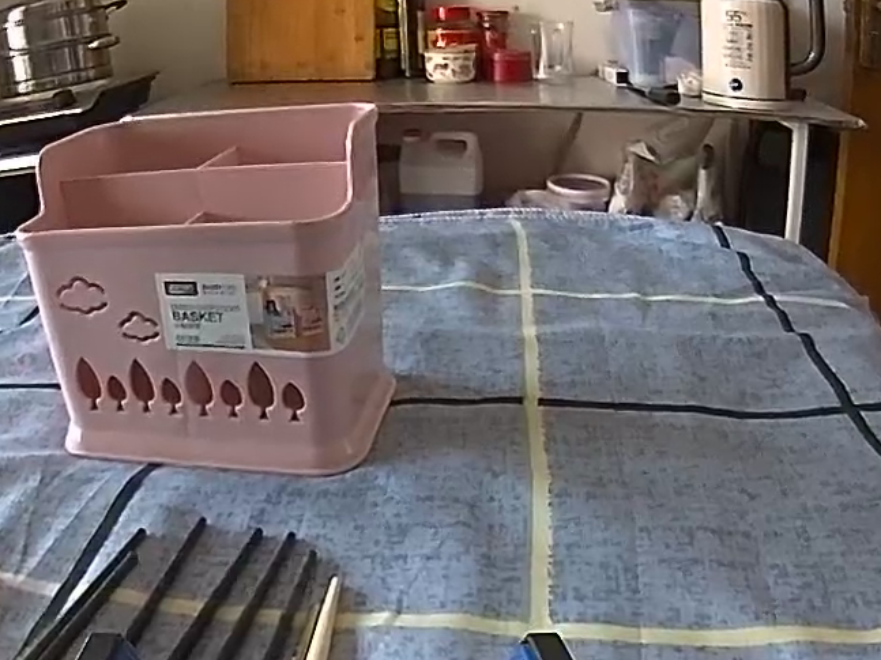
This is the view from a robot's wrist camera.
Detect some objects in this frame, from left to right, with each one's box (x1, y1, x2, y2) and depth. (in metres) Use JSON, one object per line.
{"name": "pink plastic basket", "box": [18, 103, 394, 475], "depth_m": 0.330}
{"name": "clear plastic container", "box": [399, 131, 483, 212], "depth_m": 1.557}

